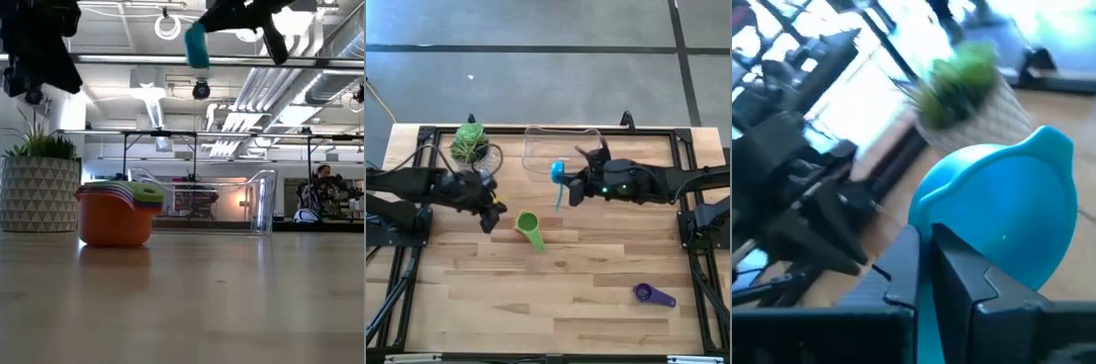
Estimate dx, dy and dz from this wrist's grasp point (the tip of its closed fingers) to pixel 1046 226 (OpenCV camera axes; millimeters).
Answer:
(50, -1, 25)

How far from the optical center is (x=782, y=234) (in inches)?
9.81

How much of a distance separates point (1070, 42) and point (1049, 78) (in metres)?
1.70

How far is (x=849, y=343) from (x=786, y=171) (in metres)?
0.25

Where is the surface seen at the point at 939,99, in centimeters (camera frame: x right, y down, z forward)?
(3.1, -10.1, 40.5)

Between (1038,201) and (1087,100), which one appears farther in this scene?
(1087,100)

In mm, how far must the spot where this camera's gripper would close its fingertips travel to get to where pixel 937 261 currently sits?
23

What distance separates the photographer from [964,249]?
0.283 ft

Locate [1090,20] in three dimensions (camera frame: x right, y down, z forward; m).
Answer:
(1.023, -0.939, 1.962)

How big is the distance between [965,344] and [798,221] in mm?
219

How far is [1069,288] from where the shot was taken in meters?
0.35

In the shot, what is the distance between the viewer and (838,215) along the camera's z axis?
0.28 meters

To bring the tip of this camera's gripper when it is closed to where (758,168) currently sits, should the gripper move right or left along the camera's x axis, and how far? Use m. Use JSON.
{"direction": "left", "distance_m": 0.123}

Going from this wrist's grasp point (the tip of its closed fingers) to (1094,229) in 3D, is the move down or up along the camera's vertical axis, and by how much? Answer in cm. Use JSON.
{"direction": "down", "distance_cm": 3.2}

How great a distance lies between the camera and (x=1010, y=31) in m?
2.42

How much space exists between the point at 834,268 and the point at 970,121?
23.4 cm

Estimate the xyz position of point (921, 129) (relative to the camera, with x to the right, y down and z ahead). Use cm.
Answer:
(1.0, -7.1, 44.9)

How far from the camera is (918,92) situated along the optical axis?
0.42m

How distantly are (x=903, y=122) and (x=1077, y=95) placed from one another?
1.177 feet

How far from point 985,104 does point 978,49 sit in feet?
0.26

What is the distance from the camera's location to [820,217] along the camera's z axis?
0.28 meters

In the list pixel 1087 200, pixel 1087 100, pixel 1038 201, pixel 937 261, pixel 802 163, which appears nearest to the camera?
pixel 937 261

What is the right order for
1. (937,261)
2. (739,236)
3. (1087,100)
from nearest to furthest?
1. (937,261)
2. (739,236)
3. (1087,100)

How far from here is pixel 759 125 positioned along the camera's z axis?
0.766 feet

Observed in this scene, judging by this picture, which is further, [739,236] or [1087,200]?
[1087,200]

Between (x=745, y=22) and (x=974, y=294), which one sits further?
(x=745, y=22)

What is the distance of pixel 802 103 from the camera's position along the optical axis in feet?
2.89
